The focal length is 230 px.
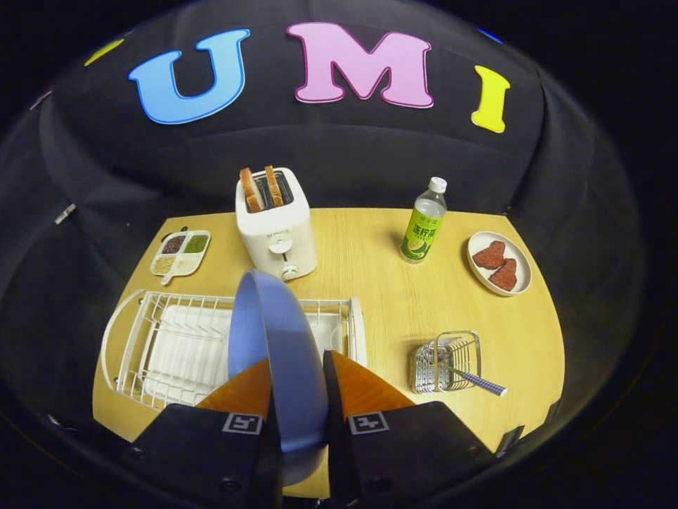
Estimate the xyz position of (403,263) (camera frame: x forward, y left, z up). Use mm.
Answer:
(479, -138, -20)

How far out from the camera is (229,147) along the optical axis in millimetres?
475

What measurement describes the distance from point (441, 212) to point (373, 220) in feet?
0.713

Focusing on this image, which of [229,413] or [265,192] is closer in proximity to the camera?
[229,413]

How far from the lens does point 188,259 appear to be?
448 millimetres

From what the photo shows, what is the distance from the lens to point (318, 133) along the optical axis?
48.8cm

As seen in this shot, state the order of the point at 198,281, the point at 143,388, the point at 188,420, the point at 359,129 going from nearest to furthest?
1. the point at 188,420
2. the point at 143,388
3. the point at 198,281
4. the point at 359,129

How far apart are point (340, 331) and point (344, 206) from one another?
17.57 inches

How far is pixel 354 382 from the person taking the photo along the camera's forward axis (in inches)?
3.82

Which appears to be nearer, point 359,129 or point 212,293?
point 212,293

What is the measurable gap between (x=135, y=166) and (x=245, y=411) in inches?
29.75

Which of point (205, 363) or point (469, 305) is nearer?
point (205, 363)

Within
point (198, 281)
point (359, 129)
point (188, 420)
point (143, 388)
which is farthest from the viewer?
point (359, 129)

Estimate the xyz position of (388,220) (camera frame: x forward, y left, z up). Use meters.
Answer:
(0.574, -0.128, 0.100)

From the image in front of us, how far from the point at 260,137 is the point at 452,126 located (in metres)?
0.509

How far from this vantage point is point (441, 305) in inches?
16.01

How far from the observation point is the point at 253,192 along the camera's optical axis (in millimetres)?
353

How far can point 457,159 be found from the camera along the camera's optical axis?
22.48 inches

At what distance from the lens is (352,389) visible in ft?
0.295

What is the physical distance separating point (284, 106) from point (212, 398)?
1.903ft

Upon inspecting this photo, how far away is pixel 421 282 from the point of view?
446 millimetres

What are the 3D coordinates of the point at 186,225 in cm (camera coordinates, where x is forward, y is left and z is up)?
(55.2, 42.8, 10.2)

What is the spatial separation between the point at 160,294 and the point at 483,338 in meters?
0.601
